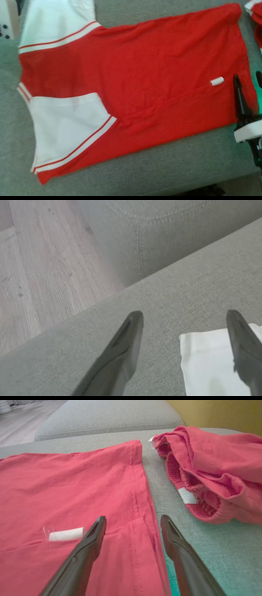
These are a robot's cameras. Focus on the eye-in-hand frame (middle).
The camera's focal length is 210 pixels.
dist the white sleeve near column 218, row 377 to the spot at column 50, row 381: 15 cm
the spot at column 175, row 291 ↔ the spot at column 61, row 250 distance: 67 cm
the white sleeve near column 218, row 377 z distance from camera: 16 cm
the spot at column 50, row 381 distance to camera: 21 cm
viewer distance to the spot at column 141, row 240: 35 cm
